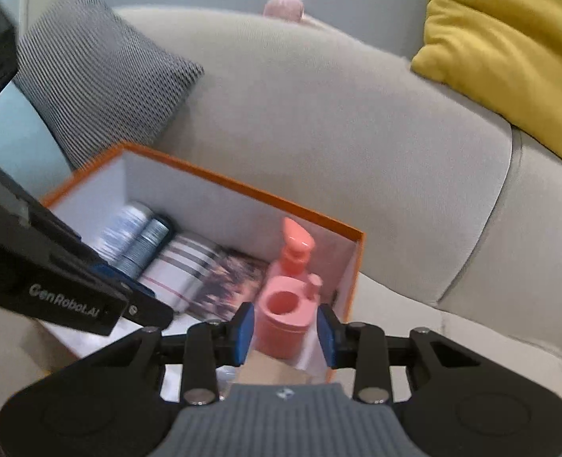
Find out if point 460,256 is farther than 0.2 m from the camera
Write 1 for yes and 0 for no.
1

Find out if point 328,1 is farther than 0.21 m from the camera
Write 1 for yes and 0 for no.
1

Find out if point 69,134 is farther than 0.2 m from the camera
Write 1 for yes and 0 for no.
1

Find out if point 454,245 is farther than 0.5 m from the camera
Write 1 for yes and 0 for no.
0

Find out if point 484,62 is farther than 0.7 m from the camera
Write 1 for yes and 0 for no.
0

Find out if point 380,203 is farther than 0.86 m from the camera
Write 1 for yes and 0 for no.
0

